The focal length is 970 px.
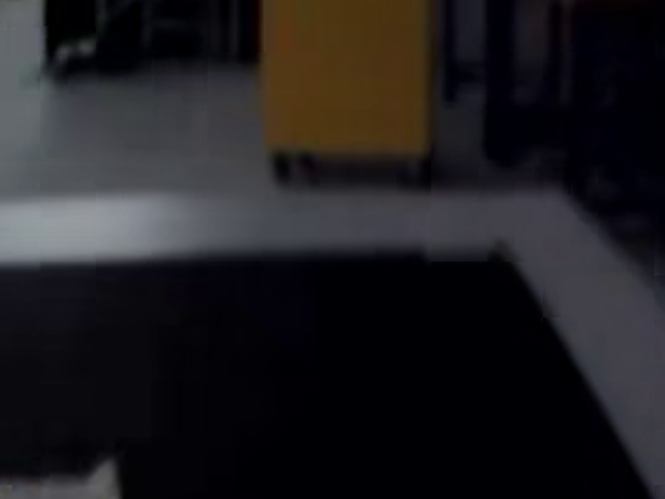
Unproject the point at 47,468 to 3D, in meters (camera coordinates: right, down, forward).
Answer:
(-0.176, 0.134, 0.561)

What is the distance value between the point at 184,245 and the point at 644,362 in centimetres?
49.1

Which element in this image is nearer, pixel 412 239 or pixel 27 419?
pixel 27 419

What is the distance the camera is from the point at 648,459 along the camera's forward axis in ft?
1.90

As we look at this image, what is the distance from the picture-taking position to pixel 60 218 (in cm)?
109.0

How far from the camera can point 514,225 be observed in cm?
107.0

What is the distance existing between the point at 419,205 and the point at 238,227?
232mm

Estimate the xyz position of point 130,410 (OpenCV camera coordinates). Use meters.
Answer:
(-0.138, 0.109, 0.639)

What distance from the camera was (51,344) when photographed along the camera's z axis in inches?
29.21

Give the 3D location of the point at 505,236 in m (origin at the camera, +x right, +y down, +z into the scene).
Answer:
(0.187, -0.015, 1.034)

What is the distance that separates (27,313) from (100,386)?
0.557 ft

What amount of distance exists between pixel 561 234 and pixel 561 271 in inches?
4.95

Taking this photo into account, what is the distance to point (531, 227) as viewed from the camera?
1070mm

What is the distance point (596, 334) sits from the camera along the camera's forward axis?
77.7cm

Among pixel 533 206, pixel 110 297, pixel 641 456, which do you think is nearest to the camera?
pixel 641 456

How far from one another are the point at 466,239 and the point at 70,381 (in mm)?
485

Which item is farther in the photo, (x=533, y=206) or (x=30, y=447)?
(x=533, y=206)

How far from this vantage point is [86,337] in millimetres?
756

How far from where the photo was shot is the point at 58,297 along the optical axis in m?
0.84

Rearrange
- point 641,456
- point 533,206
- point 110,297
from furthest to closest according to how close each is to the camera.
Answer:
point 533,206, point 110,297, point 641,456

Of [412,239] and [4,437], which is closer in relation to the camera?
[4,437]

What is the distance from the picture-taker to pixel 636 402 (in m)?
0.65
